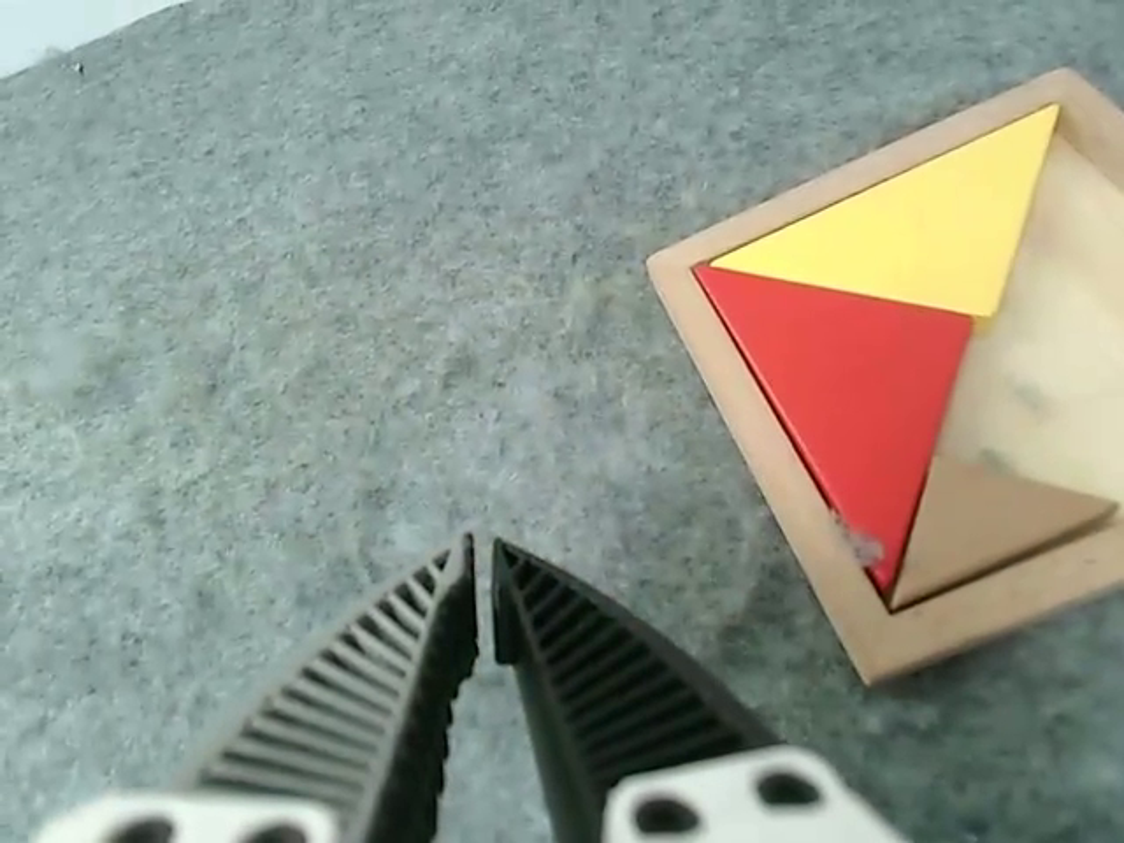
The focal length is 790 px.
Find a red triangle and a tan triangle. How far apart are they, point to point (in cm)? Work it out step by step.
Red triangle: at (856, 369), depth ≈ 18.2 cm
Tan triangle: at (980, 518), depth ≈ 16.0 cm
Offset in the image plane ≈ 3.6 cm
Depth offset = 18.2 - 16.0 = 2.2 cm
Straight-line distance = √(offset in the image plane² + depth offset²) = √(3.6² + 2.2²) = 4.2 cm
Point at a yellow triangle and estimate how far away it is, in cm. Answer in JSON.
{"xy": [926, 237], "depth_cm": 19.4}
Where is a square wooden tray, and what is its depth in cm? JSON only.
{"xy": [1056, 338], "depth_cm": 18.0}
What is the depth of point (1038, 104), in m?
0.204
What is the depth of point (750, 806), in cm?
7.0
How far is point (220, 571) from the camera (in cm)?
22.1
